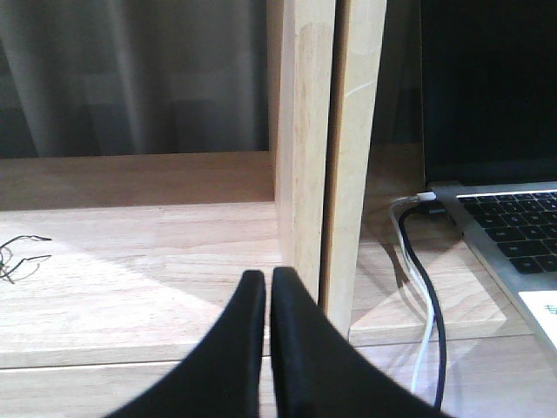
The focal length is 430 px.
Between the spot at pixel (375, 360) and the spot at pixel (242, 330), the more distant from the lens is the spot at pixel (375, 360).
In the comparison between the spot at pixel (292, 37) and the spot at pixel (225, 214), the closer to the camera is the spot at pixel (292, 37).
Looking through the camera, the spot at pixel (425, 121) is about 17.4 inches away.
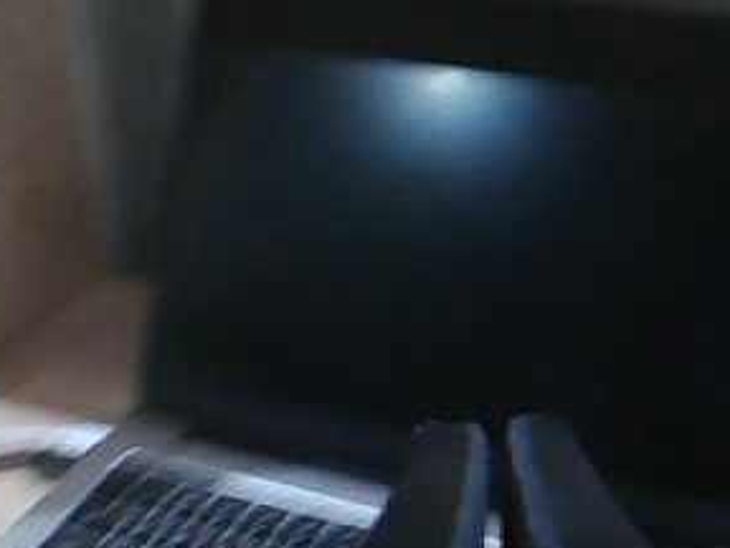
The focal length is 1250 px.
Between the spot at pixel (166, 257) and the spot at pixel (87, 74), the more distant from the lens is the spot at pixel (87, 74).
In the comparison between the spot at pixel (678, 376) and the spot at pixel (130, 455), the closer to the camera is the spot at pixel (678, 376).
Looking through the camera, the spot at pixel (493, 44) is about 20.9 inches away.
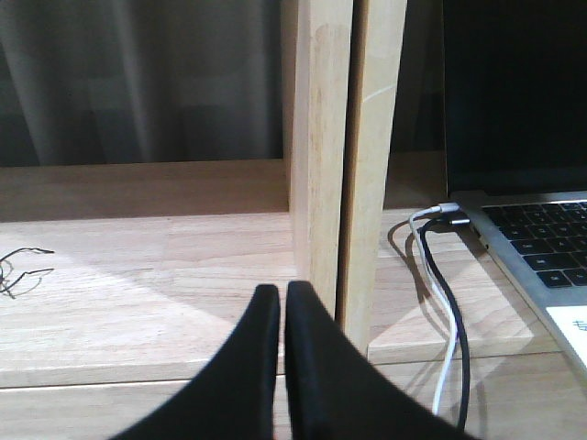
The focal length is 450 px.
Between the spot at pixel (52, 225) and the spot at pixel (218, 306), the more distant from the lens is the spot at pixel (52, 225).
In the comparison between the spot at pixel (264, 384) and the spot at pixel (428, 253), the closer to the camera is the spot at pixel (264, 384).
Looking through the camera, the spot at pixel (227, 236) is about 15.9 inches away.
